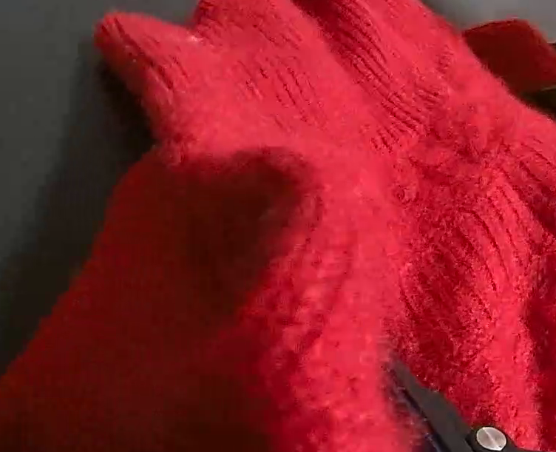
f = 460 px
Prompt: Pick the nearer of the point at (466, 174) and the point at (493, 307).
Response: the point at (493, 307)

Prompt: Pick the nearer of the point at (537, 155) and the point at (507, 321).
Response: the point at (507, 321)

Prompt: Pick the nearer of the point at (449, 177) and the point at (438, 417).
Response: the point at (438, 417)

